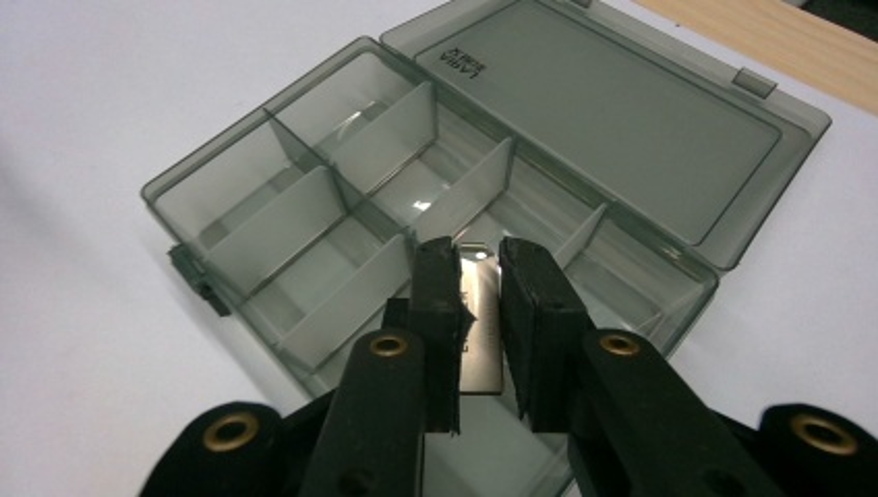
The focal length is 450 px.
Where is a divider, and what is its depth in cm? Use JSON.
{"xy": [322, 332], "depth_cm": 17.1}
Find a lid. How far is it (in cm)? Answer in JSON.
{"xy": [671, 129], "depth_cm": 23.6}
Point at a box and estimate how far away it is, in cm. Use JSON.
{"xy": [529, 121], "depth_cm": 24.0}
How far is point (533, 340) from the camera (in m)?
0.067
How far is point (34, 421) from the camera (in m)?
0.186
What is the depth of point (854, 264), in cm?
20.3
